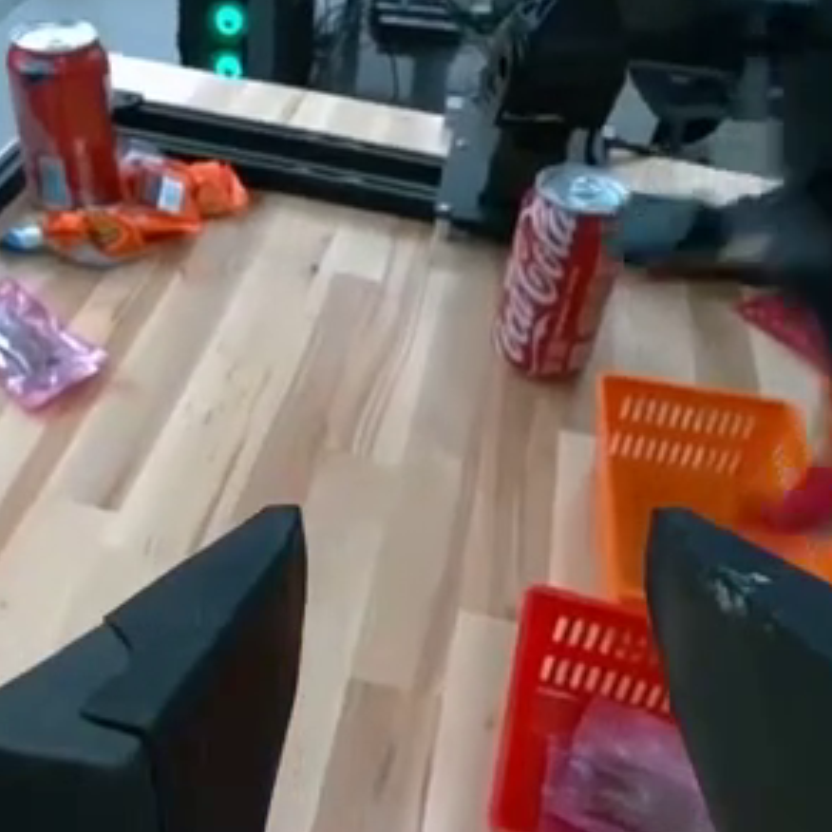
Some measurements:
### Seen from the camera, does reaching the red can at (58,61) from its left put the hand between the soda can at (562,269) and the red can at (58,61)? Format: JSON
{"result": "no"}

### Suppose the image were accidentally flipped horizontally. Would the pink packet at (1,326) then show up to the left or right of the soda can at (562,269)? Format: JSON
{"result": "right"}

